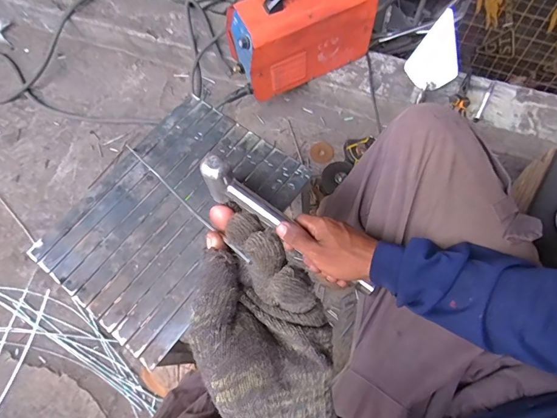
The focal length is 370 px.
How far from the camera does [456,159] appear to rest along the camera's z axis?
1.436ft

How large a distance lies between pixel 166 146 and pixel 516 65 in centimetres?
93.9

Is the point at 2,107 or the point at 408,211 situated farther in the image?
the point at 2,107

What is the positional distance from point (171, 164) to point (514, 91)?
87.3 centimetres

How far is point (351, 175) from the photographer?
620mm

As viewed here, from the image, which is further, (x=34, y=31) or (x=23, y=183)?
(x=34, y=31)

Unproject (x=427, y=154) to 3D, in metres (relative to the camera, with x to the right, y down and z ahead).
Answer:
(0.181, -0.067, 0.449)

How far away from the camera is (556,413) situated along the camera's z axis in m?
0.327

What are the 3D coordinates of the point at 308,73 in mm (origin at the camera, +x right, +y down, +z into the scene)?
(77, -347, 949)

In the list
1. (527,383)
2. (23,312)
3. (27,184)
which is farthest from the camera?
(27,184)

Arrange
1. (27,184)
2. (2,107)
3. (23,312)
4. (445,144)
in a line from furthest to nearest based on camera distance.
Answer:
(2,107)
(27,184)
(23,312)
(445,144)

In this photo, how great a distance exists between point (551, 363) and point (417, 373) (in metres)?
0.123

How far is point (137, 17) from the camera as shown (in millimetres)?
1076

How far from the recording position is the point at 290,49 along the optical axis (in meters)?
0.836

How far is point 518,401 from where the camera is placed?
370mm

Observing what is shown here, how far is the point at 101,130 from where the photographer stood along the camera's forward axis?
1061 millimetres

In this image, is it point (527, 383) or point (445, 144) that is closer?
point (527, 383)

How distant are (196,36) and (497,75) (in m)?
0.839

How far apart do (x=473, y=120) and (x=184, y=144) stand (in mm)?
716

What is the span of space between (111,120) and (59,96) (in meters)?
0.208

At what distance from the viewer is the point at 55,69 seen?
1.152 metres

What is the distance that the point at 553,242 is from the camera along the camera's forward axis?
1.851ft

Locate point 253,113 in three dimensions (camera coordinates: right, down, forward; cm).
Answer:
(-7.2, -27.1, 105.4)
